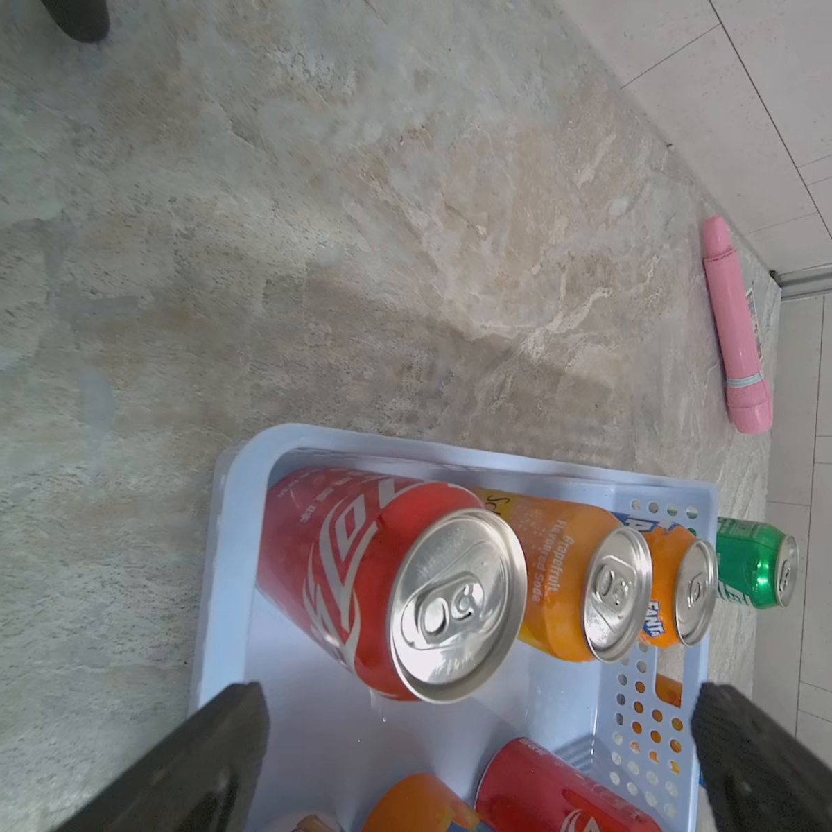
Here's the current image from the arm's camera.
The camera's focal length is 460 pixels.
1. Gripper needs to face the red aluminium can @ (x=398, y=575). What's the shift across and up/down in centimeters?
left: 2.2 / up: 0.2
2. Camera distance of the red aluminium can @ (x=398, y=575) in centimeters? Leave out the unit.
12.2
